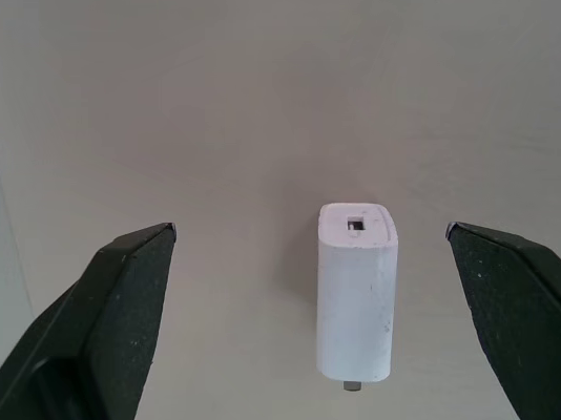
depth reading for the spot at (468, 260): 9.6 cm.
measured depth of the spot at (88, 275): 7.0 cm.
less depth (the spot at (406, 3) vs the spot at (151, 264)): The spot at (151, 264).
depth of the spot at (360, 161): 14.8 cm.
